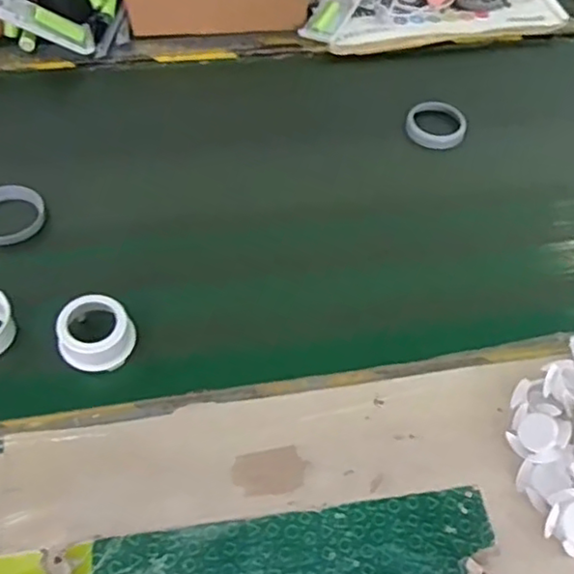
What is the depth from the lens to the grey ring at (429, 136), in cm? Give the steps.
Edge pixels: (403, 125), (467, 125)
Actual span across the view ≈ 6.5 cm
Apparent span = 467 - 403 = 64 px
Focal length ≈ 650 px
Depth = focal length · actual span / apparent span = 650 · 6.5 / 64 = 66.0 cm
